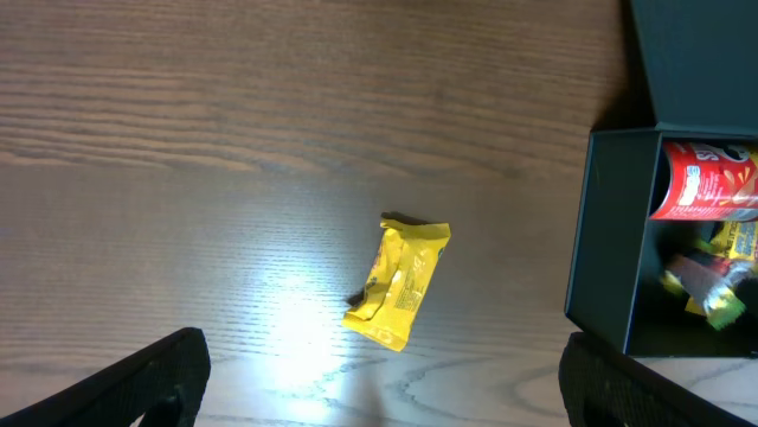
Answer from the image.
In gripper-forward terms, how far away is the red can from the tips?
I'd say 8.0 in.
How far is the yellow snack packet at (380, 318) beyond where the jaws currently end, along the gripper axis?
Around 7.6 in to go.
How far to the side of the end effector does the red can lie?
About 10.1 in right, I think.
